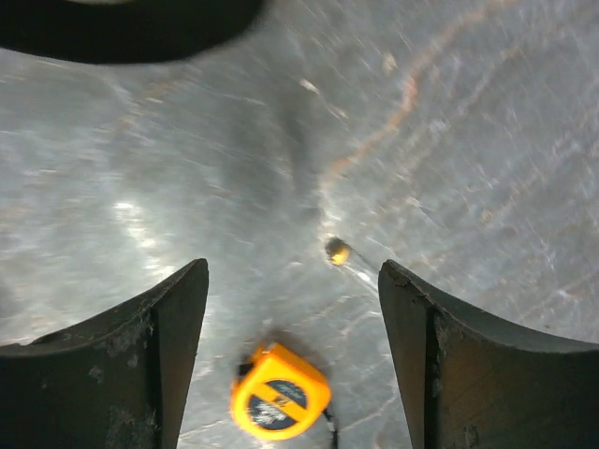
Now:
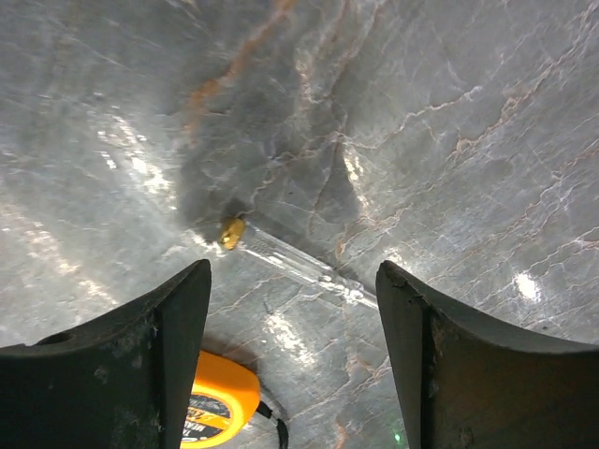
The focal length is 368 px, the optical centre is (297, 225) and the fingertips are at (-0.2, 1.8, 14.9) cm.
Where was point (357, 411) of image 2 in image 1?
[394, 431]
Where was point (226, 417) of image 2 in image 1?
[303, 409]
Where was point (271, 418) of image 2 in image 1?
[330, 423]
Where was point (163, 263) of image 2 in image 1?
[282, 273]
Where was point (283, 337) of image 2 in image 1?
[350, 347]
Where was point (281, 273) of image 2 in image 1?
[362, 292]
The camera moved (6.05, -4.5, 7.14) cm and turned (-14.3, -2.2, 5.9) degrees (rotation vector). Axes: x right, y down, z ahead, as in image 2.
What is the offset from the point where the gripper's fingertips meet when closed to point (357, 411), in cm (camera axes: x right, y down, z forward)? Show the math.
In image 1: (394, 431)
Lens distortion: small
With the camera's turn undone = (394, 431) rotated by (14.3, 2.2, -5.9) degrees = (414, 314)
Shift in y = 314 - 411 = -97 px
Pixels from centre = 314 - 225 = 89 px
Depth = (focal length × move down - pixels from centre × move ahead) / shift = (368 × (-4.5) - 89 × 7.14) / (-97) = (-1656 - 635.46) / (-97) = -2291.46 / (-97) = 23.6 cm
Right of the camera = (x - centre x) × depth / focal length = (357 - 297) × 23.6 / 368 = 3.8 cm
Down from the camera = (y - centre y) × depth / focal length = (411 - 225) × 23.6 / 368 = 11.9 cm
From the fingertips = (right, down, depth) - fingertips = (3.8, 11.9, 23.6) - (-0.2, 1.8, 14.9) = (4.0, 10.1, 8.7) cm
Between the fingers? no
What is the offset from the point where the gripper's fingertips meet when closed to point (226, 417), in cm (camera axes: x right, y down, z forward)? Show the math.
In image 1: (303, 409)
Lens distortion: small
With the camera's turn undone = (303, 409) rotated by (14.3, 2.2, -5.9) degrees = (329, 303)
Shift in y = 303 - 417 = -114 px
Pixels from centre = 303 - 225 = 78 px
Depth = (focal length × move down - pixels from centre × move ahead) / shift = (368 × (-4.5) - 78 × 7.14) / (-114) = (-1656 - 556.92) / (-114) = -2212.92 / (-114) = 19.4 cm
Right of the camera = (x - centre x) × depth / focal length = (226 - 297) × 19.4 / 368 = -3.7 cm
Down from the camera = (y - centre y) × depth / focal length = (417 - 225) × 19.4 / 368 = 10.1 cm
From the fingertips = (right, down, depth) - fingertips = (-3.7, 10.1, 19.4) - (-0.2, 1.8, 14.9) = (-3.5, 8.3, 4.5) cm
Between the fingers? no
